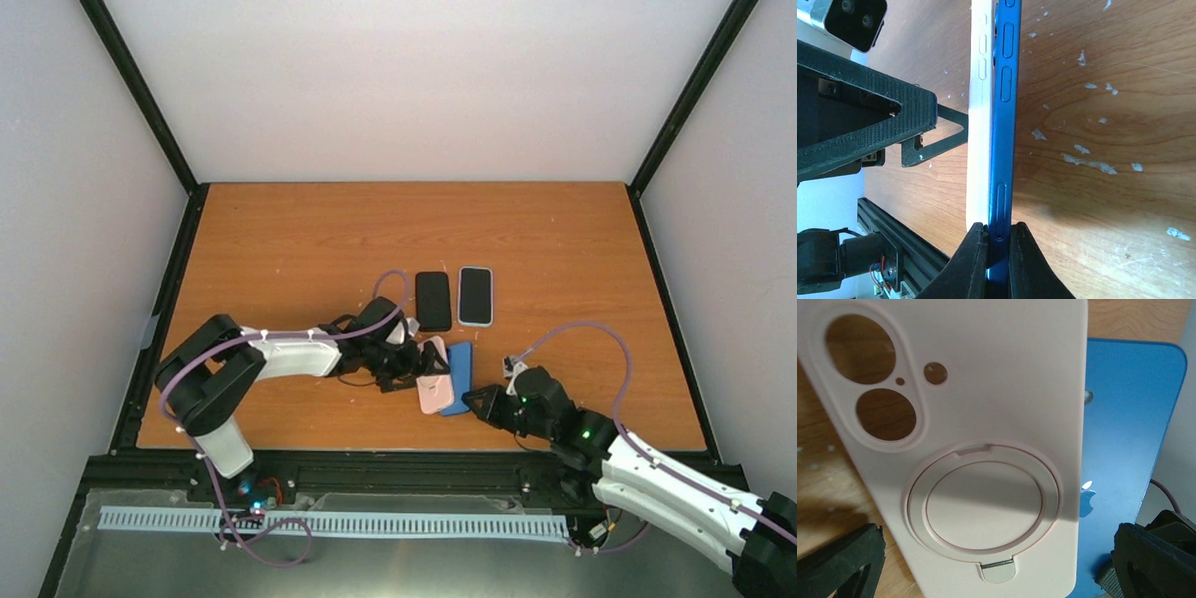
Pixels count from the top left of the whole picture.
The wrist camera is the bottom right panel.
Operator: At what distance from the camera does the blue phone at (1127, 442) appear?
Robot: 10.8 centimetres
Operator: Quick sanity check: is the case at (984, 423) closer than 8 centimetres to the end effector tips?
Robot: Yes
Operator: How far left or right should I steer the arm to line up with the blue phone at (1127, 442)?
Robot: 5.8 centimetres to the right
